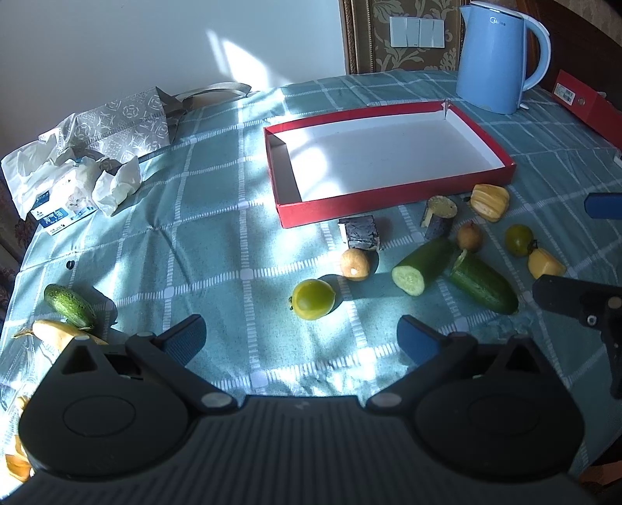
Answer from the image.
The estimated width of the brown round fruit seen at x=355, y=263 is 26 mm.
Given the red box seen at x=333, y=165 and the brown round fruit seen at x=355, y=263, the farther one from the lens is the red box.
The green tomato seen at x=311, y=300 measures 35 mm across.
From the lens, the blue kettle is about 411 mm away.
